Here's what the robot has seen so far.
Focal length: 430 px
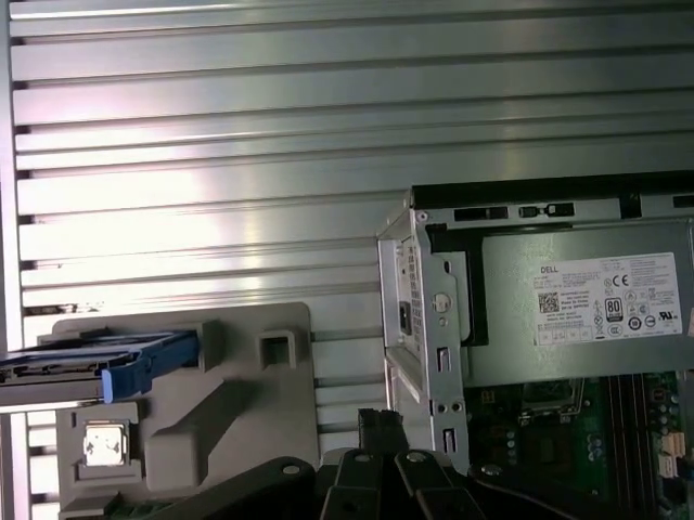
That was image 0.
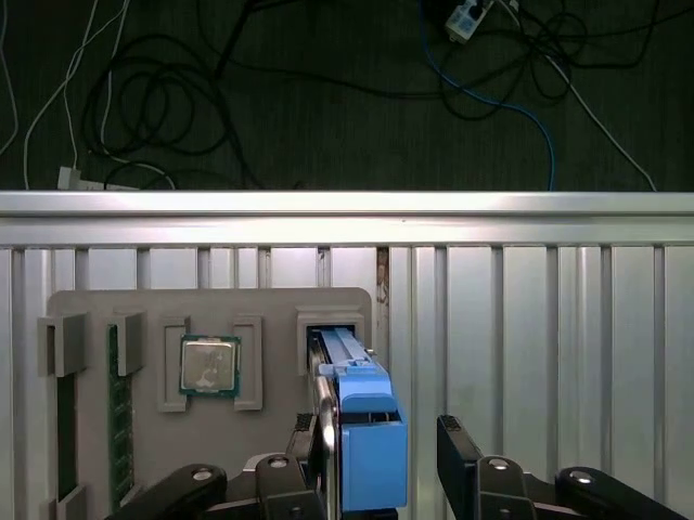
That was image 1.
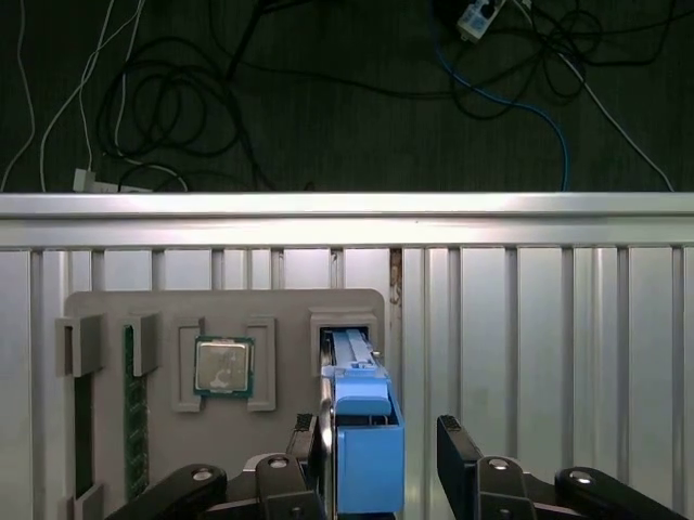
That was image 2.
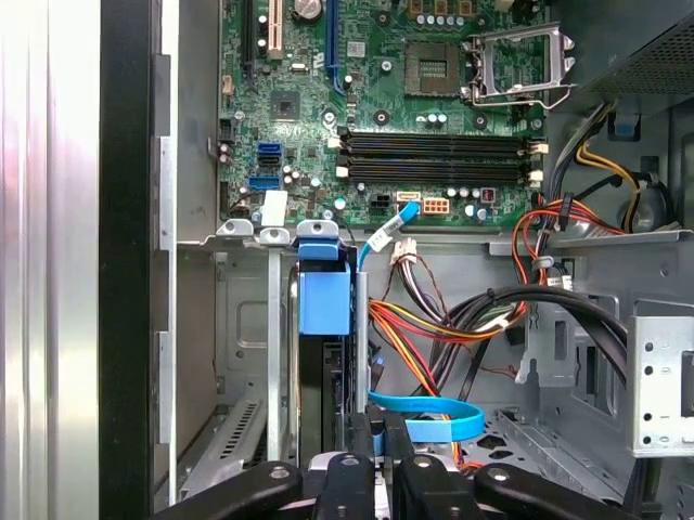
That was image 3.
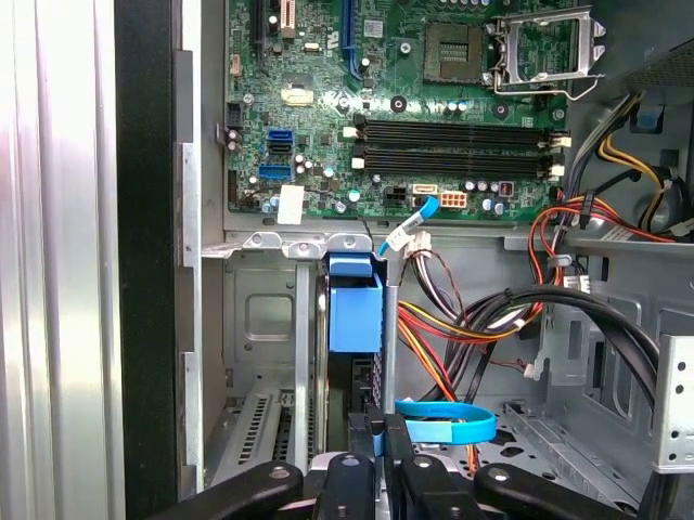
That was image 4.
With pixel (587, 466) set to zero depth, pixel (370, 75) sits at 1.8 inches.
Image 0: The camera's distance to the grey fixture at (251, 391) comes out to 14.3 inches.
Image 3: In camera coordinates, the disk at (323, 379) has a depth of 7.3 inches.
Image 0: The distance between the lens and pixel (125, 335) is 14.1 inches.
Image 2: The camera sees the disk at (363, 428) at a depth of 5.2 inches.
